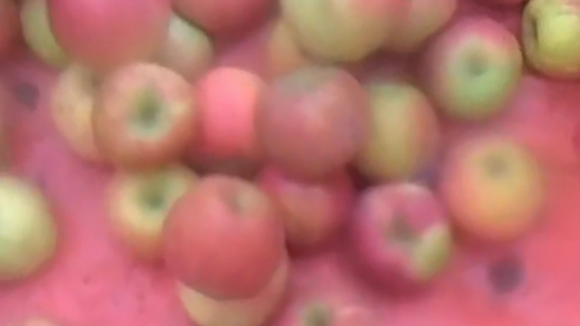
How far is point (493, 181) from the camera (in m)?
0.636
